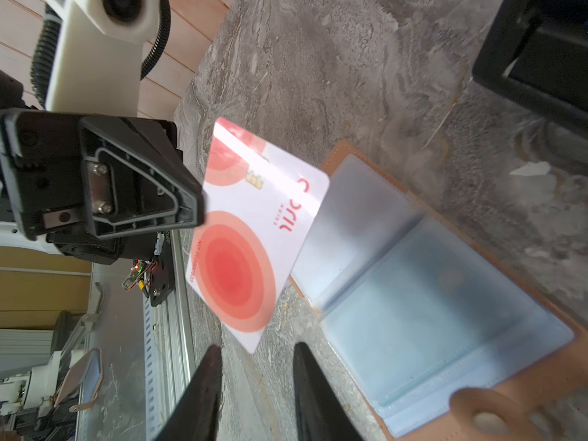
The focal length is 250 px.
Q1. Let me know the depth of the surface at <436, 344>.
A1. 5.6 in

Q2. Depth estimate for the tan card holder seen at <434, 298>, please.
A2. 5.7 in

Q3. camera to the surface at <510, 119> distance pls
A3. 5.9 in

